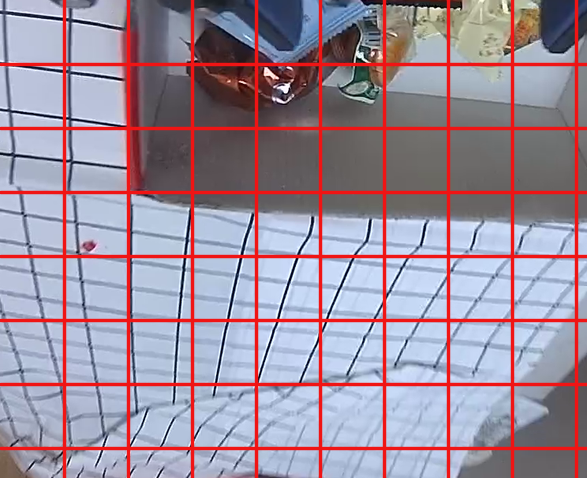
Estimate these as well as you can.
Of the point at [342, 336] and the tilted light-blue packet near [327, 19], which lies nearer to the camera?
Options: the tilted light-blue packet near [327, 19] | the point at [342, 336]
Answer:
the tilted light-blue packet near [327, 19]
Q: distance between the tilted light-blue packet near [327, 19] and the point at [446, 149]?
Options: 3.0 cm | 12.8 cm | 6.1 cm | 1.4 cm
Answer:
12.8 cm
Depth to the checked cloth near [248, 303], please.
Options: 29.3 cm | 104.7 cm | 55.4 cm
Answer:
55.4 cm
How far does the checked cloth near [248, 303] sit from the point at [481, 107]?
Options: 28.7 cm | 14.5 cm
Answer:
28.7 cm
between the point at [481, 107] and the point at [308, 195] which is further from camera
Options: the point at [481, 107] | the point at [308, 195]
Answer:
the point at [481, 107]
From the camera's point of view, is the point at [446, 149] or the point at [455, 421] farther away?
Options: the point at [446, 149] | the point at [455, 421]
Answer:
the point at [455, 421]
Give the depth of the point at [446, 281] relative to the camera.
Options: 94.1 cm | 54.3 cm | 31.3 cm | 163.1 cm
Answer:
54.3 cm
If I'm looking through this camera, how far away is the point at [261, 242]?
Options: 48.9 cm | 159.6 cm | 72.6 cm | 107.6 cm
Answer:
48.9 cm
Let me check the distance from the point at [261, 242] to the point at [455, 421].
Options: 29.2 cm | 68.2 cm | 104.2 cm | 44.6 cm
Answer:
44.6 cm
